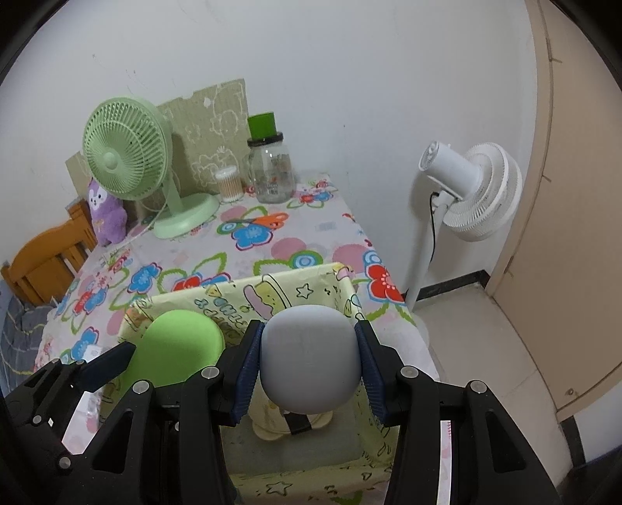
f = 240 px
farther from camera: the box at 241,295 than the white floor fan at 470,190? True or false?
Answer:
false
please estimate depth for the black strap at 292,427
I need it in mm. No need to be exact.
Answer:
~159 millimeters
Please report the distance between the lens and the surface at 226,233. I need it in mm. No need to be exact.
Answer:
~418 millimeters
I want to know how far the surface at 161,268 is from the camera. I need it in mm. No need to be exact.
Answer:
~368 millimeters
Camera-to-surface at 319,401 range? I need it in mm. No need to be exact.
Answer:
~92 millimeters
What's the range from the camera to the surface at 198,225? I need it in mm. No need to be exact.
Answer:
~459 millimeters
